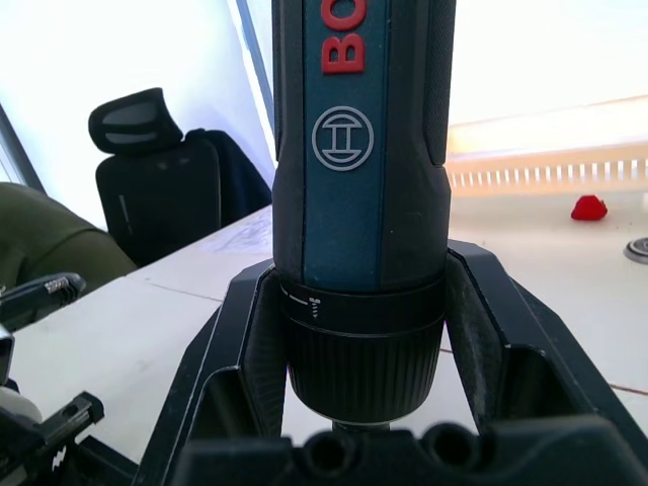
Q: Distance of the point at (587, 231) relative to the point at (230, 334)?
(A) 71.8 centimetres (B) 43.3 centimetres (C) 26.1 centimetres
A: B
Q: the point at (587, 231) or the point at (352, 296) nearer to camera
(A) the point at (587, 231) (B) the point at (352, 296)
A: B
Q: how far away is the point at (230, 334) from the camera in this shot
(A) 3.6 centimetres (B) 6.7 centimetres (C) 1.9 centimetres
A: B
